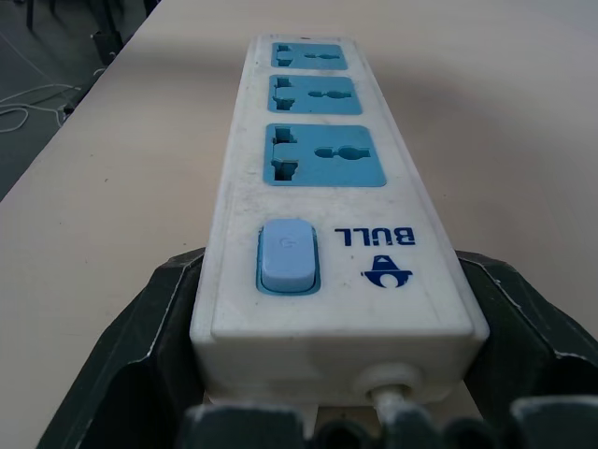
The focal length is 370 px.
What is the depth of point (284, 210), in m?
0.080
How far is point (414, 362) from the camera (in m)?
0.066
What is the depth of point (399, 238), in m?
0.075
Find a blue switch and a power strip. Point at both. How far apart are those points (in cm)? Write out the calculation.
Blue switch: pixel (287, 256), depth ≈ 6.8 cm
Power strip: pixel (334, 296), depth ≈ 6.6 cm
Gap in the image plane ≈ 1.1 cm
Depth gap = 6.8 − 6.6 = 0.2 cm
Distance = √(gap in the image plane² + depth gap²) = √(1.1² + 0.2²) = 1.1 cm
